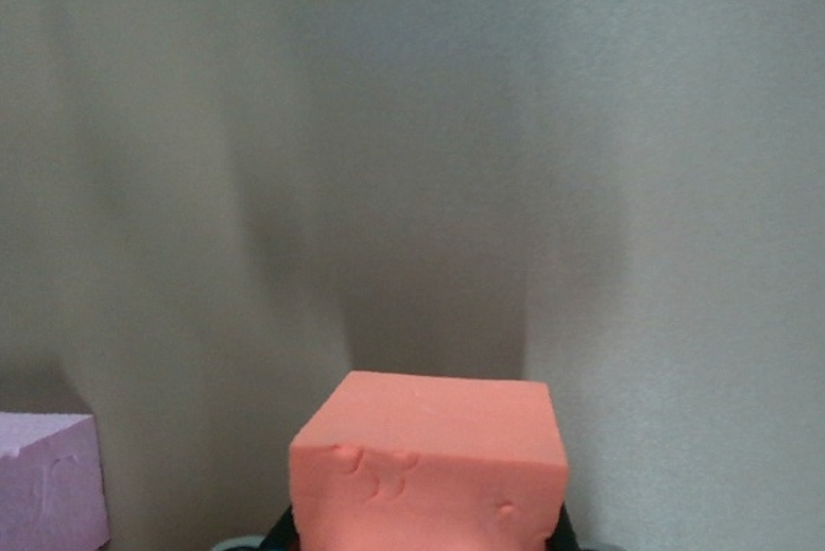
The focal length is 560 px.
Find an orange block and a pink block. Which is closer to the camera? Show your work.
Orange block: pixel (428, 480), depth ≈ 12.2 cm
Pink block: pixel (52, 506), depth ≈ 23.4 cm
Comparison: 12.2 < 23.4
Closer to the camera: orange block
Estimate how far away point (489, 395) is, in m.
0.16
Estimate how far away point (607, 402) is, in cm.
21.6
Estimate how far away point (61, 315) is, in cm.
24.9
